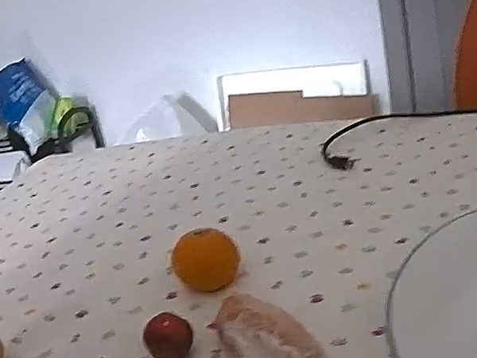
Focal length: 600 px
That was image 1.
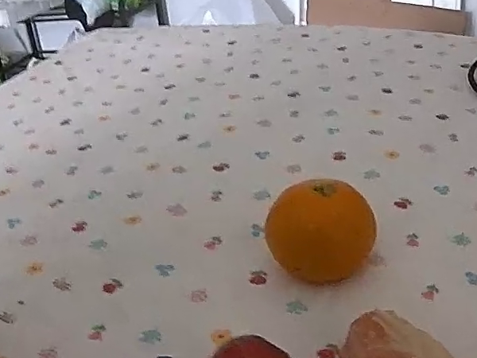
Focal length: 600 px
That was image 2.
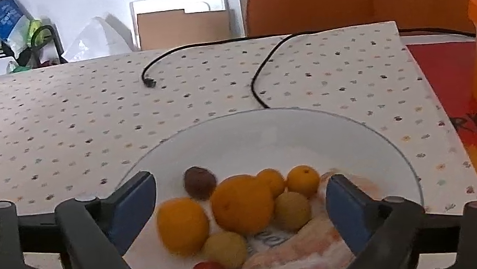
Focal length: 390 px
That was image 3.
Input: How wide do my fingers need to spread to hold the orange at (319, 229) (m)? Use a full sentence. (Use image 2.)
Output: To fit around the orange at (319, 229), the fingers should spread 0.041 m.
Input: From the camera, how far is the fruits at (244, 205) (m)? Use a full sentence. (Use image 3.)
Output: The range from the camera to the fruits at (244, 205) is 0.238 m.
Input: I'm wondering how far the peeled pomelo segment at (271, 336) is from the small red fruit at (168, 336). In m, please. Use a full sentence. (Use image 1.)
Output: Measured in 3D, the distance from the small red fruit at (168, 336) to the peeled pomelo segment at (271, 336) is 0.053 m.
